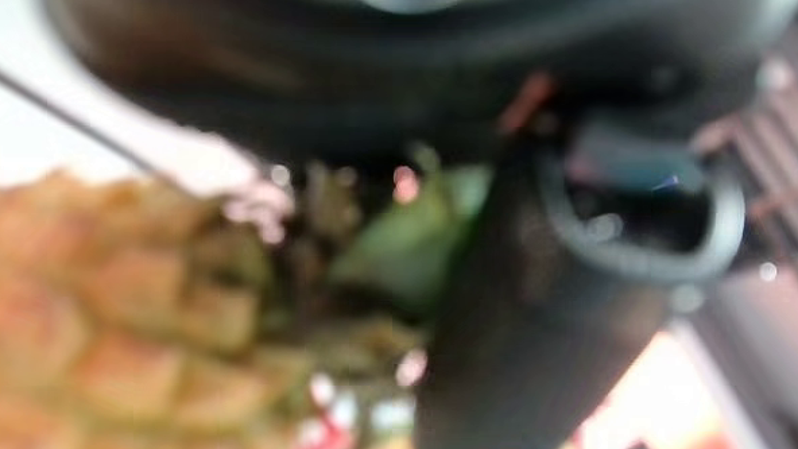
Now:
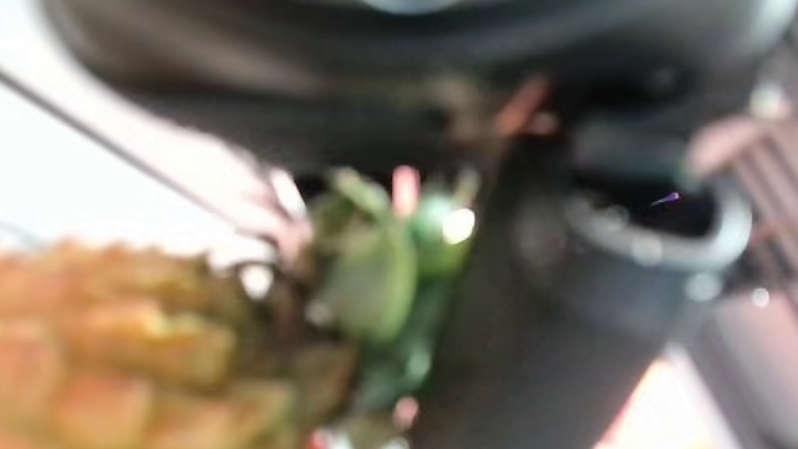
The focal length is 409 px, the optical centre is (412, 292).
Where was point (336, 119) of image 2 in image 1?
on the gripper
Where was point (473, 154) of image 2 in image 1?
on the gripper
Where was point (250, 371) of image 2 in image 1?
moved
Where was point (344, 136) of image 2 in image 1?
on the gripper
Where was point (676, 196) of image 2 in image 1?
on the gripper
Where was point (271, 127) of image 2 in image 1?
on the gripper
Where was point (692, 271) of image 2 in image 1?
on the gripper
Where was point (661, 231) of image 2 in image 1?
on the gripper
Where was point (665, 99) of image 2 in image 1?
on the gripper
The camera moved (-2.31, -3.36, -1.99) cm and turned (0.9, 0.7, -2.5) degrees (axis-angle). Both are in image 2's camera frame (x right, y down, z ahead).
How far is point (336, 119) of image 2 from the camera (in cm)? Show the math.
In image 1: it moves with the camera, so can't triangulate
Depth by eye ≈ 5.6 cm
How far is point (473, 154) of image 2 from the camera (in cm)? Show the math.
In image 1: it moves with the camera, so can't triangulate
Depth by eye ≈ 6.6 cm
